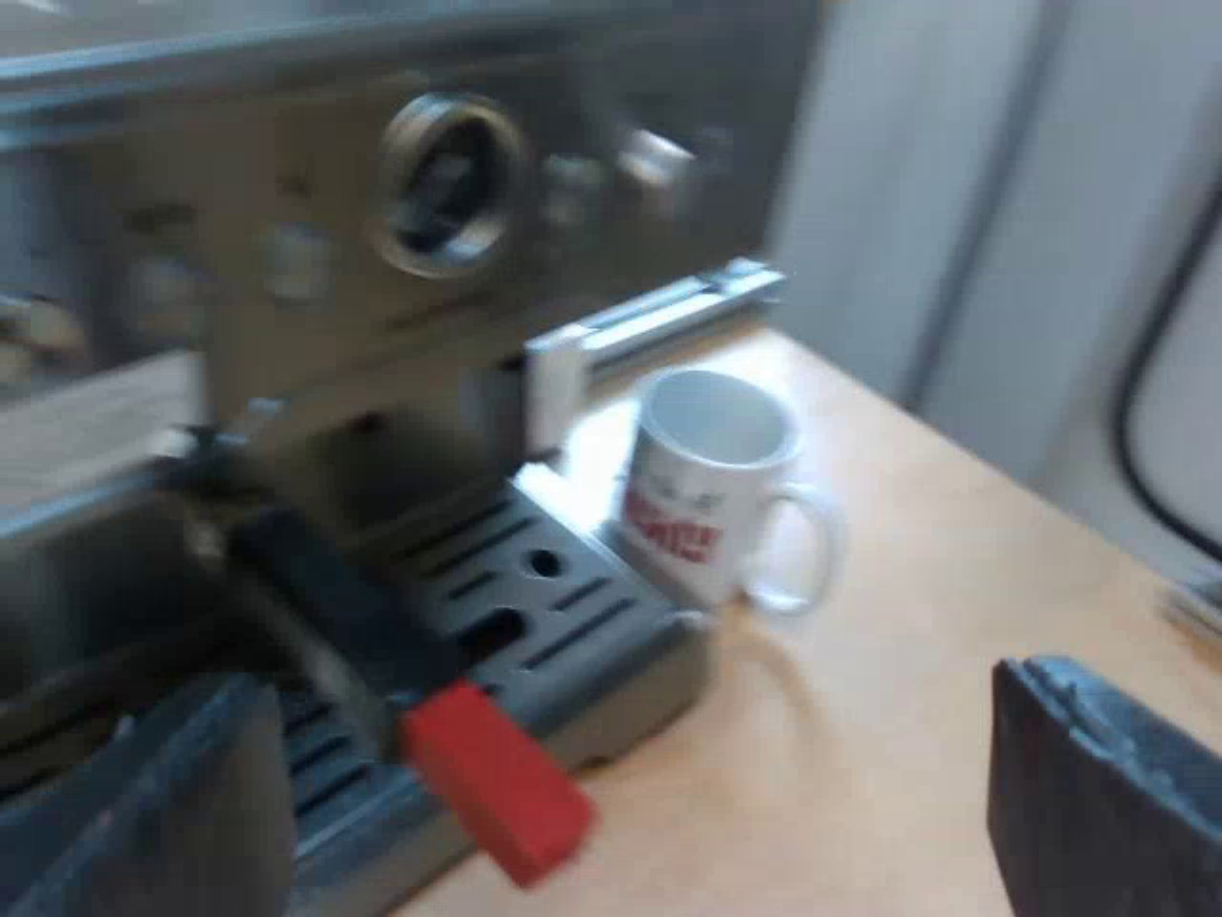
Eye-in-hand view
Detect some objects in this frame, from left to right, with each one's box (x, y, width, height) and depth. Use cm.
1. silver espresso machine: [0, 0, 817, 917]; 25.6 cm
2. black portafilter: [158, 399, 436, 489]; 27.4 cm
3. white mug: [621, 367, 223, 246]; 61.2 cm

